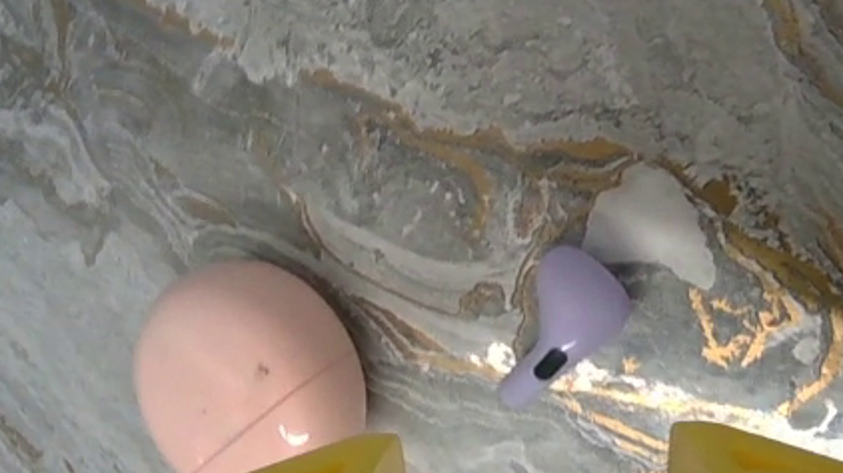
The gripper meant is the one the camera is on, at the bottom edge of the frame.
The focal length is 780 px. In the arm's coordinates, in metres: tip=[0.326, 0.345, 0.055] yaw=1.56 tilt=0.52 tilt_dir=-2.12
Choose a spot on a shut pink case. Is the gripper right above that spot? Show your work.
Shut pink case: at (250, 372)
Going straight down, the gripper lands at: (636, 346)
Gap right in the image ≈ -0.063 m
Gap up in the image ≈ -0.008 m
Image right, in the arm's axes = (cos(yaw), sin(yaw)) = (cos(1.56), sin(1.56)) = (0.011, 1.000)
Image up, in the arm's axes = (-sin(yaw), cos(yaw)) = (-1.000, 0.011)
Move = gap right · image right + gap up · image up = -0.063 · (0.011, 1.000) + (-0.008) · (-1.000, 0.011) = (0.007, -0.063) m
Target = tip + move = (0.326, 0.345) + (0.007, -0.063) = (0.333, 0.282) m
Distance to move = √(0.007² + (-0.063)²) = 0.063 m
Lined up (within 0.02 m)? 0.063 ≥ 0.02, so no
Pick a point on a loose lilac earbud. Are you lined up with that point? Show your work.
Loose lilac earbud: at (566, 318)
Going straight down, the gripper lands at: (636, 346)
Gap right in the image ≈ -0.007 m
Gap up in the image ≈ 0.009 m
Image right, in the arm's axes = (cos(yaw), sin(yaw)) = (cos(1.56), sin(1.56)) = (0.011, 1.000)
Image up, in the arm's axes = (-sin(yaw), cos(yaw)) = (-1.000, 0.011)
Move = gap right · image right + gap up · image up = -0.007 · (0.011, 1.000) + 0.009 · (-1.000, 0.011) = (-0.009, -0.007) m
Target = tip + move = (0.326, 0.345) + (-0.009, -0.007) = (0.317, 0.338) m
Distance to move = √((-0.009)² + (-0.007)²) = 0.011 m
Lined up (within 0.02 m)? 0.011 < 0.02, so yes
